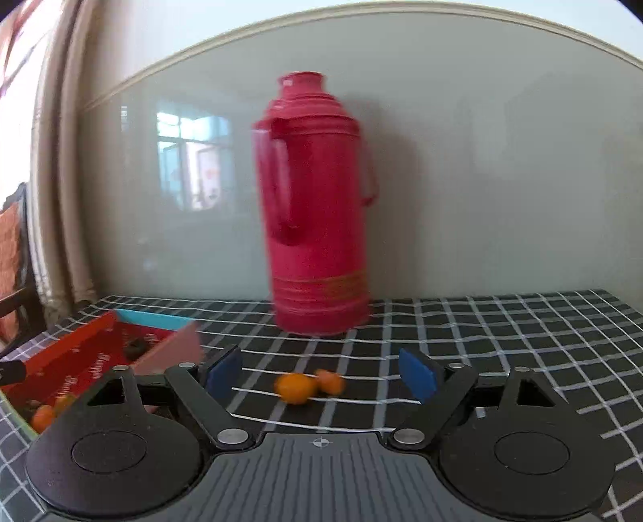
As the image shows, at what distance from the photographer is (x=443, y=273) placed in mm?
481

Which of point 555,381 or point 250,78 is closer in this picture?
point 555,381

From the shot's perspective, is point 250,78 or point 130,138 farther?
point 130,138

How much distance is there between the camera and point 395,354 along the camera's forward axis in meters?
0.33

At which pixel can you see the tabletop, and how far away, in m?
(502, 341), 0.319 m

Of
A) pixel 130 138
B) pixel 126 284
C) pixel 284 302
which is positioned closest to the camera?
pixel 284 302

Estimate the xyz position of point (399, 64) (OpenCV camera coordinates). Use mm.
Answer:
(135, -359, 403)

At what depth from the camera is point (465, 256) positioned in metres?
0.47

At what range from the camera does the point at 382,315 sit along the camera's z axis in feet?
1.44

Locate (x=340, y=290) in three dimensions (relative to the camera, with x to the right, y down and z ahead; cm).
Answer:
(2.7, 1.7, 39.0)

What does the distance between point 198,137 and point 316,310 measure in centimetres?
41.6

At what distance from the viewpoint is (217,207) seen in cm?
54.5

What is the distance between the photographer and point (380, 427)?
22.5cm

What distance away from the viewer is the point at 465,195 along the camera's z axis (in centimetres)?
44.0

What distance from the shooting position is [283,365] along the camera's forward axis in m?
0.33

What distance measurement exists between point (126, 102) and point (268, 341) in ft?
2.18

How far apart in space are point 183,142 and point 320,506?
641mm

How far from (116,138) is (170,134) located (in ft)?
0.65
